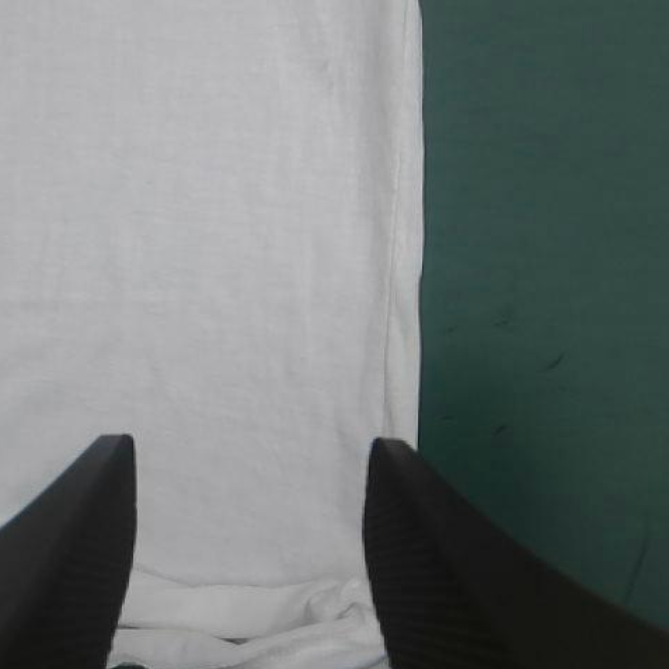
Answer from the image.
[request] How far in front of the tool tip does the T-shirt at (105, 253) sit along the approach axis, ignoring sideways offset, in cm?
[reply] 20.1 cm
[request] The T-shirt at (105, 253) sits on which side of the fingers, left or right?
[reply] left
